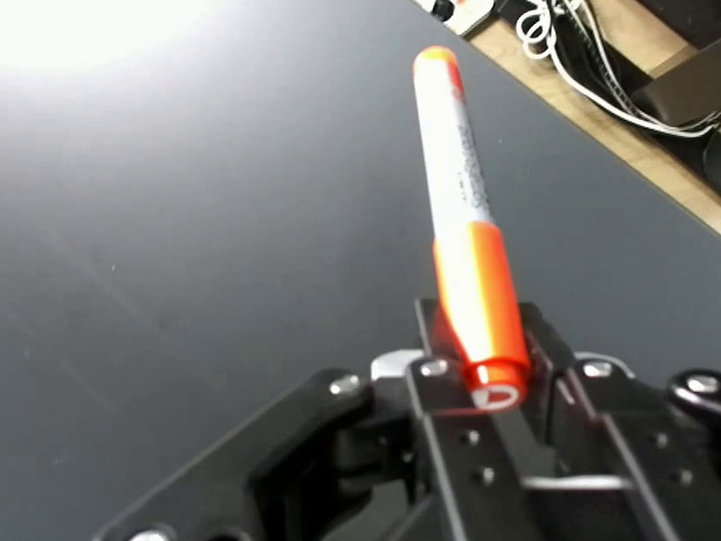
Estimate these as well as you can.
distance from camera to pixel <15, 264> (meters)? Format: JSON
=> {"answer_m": 0.399}
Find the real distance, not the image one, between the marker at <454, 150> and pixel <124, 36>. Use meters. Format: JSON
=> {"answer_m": 0.277}
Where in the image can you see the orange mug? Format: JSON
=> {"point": null}
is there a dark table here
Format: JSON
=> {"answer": true}
